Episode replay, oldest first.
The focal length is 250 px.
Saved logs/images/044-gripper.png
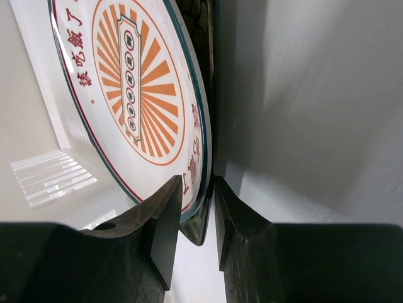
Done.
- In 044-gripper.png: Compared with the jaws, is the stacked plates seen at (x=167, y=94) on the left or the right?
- Left, as far as I can tell.
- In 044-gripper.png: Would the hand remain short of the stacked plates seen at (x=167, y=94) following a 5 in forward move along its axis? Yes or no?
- No.
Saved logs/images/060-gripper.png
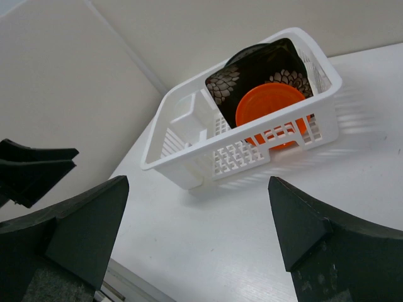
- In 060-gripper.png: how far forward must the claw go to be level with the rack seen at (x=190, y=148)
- 9.3 in.
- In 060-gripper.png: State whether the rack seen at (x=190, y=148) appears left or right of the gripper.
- My answer: left.
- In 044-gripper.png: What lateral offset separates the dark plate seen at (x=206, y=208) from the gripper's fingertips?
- Close to 0.2 in right.
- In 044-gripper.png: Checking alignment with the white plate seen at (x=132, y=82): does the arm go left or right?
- Left, I think.
